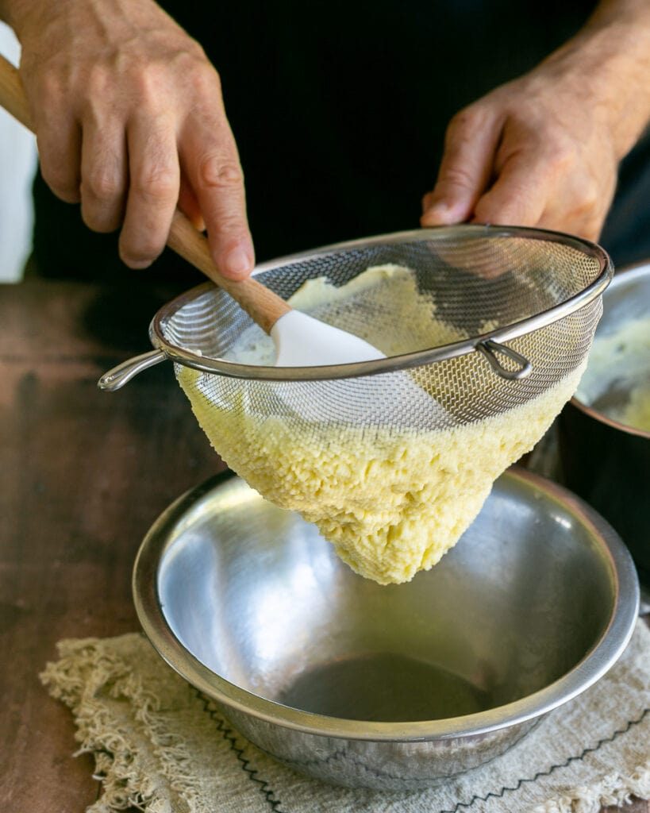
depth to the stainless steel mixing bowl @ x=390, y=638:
77.5 centimetres
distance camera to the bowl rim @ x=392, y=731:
60.8 centimetres
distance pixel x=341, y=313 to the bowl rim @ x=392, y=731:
27.2 centimetres
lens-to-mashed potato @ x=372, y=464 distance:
64.5 centimetres
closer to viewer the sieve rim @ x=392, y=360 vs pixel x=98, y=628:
The sieve rim @ x=392, y=360
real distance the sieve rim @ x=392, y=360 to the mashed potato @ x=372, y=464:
5.4 centimetres
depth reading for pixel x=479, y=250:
79.5 centimetres
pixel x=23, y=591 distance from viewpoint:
79.2 centimetres
